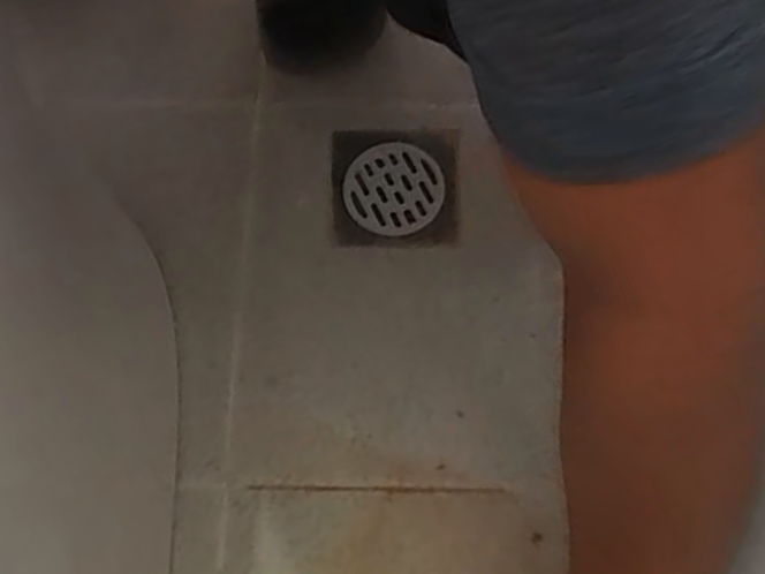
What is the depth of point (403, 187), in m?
0.592
